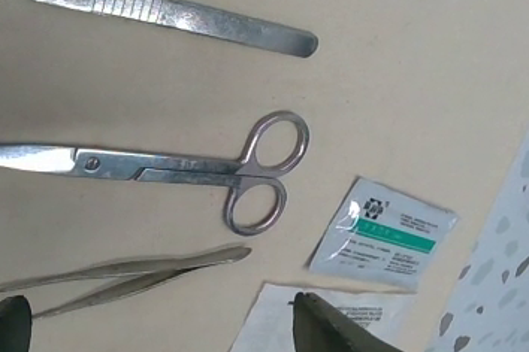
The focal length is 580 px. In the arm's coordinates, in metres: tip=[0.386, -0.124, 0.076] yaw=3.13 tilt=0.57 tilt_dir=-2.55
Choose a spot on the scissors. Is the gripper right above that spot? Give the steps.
Scissors: pixel (90, 163)
Spot straight below the gripper: (84, 198)
Gap right in the image ≈ 0.003 m
Gap up in the image ≈ 0.012 m
Image right, in the arm's axes = (cos(yaw), sin(yaw)) = (cos(3.13), sin(3.13)) = (-1.000, 0.012)
Image up, in the arm's axes = (-sin(yaw), cos(yaw)) = (-0.012, -1.000)
Move = gap right × image right + gap up × image up = 0.003 × (-1.000, 0.012) + 0.012 × (-0.012, -1.000) = (-0.003, -0.012) m
Goal = tip + move = (0.386, -0.124) + (-0.003, -0.012) = (0.383, -0.136) m
Distance to move = √((-0.003)² + (-0.012)²) = 0.012 m
Lined up (within 0.02 m)? 0.012 < 0.02, so yes
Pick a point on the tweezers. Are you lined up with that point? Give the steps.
Tweezers: pixel (144, 275)
Spot straight below the gripper: (84, 198)
Gap right in the image ≈ 0.020 m
Gap up in the image ≈ -0.041 m
Image right, in the arm's axes = (cos(yaw), sin(yaw)) = (cos(3.13), sin(3.13)) = (-1.000, 0.012)
Image up, in the arm's axes = (-sin(yaw), cos(yaw)) = (-0.012, -1.000)
Move = gap right × image right + gap up × image up = 0.020 × (-1.000, 0.012) + (-0.041) × (-0.012, -1.000) = (-0.020, 0.041) m
Goal = tip + move = (0.386, -0.124) + (-0.020, 0.041) = (0.366, -0.083) m
Distance to move = √((-0.020)² + 0.041²) = 0.046 m
Lined up (within 0.02 m)? 0.046 ≥ 0.02, so no
